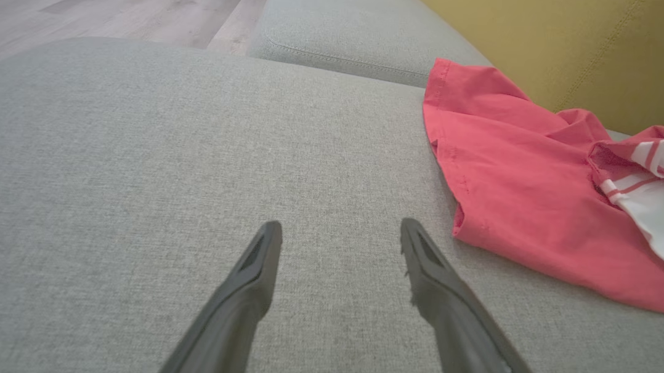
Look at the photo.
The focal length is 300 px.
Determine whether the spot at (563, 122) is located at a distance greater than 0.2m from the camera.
Yes.
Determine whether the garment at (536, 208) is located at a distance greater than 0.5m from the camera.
No.
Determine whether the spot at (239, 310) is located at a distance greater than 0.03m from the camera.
Yes.
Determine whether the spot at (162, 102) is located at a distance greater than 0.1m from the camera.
Yes.
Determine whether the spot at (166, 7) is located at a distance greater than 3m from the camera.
No.
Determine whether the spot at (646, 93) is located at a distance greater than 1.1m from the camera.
No.
